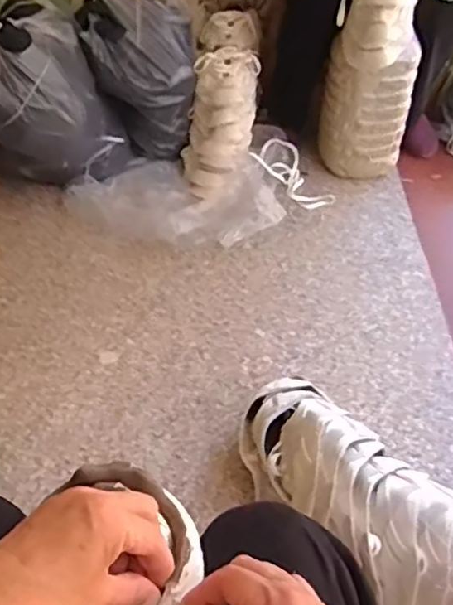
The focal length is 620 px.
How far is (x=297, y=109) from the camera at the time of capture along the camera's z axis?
1741 mm

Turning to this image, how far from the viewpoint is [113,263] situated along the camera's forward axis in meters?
1.314

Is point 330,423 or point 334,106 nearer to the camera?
point 330,423

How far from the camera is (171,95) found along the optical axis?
1.454 m

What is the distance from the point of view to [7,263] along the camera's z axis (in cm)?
130.1

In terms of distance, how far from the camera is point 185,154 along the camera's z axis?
152.0 centimetres

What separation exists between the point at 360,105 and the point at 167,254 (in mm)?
547

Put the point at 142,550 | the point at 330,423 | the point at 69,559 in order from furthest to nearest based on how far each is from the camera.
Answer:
the point at 330,423 → the point at 142,550 → the point at 69,559

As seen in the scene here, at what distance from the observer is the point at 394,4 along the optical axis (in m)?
1.302

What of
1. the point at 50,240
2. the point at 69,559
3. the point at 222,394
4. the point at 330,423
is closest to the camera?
the point at 69,559

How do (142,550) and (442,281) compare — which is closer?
(142,550)

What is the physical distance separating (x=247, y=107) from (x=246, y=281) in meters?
0.444

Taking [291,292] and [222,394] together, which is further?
[291,292]

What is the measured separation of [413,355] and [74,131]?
2.730 feet

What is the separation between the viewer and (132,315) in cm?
119.9

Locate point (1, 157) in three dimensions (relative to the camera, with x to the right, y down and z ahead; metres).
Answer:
(-0.521, -0.332, 1.443)

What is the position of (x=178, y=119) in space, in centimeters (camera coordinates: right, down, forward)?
(-11.4, -42.2, 149.1)

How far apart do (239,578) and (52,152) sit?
1184 mm

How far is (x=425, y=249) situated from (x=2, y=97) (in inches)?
36.82

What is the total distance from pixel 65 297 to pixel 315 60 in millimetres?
920

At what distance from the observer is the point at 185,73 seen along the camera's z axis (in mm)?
1458

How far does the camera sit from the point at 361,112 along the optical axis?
1455mm

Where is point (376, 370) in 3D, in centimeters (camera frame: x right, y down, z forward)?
(26.7, 12.2, 112.7)
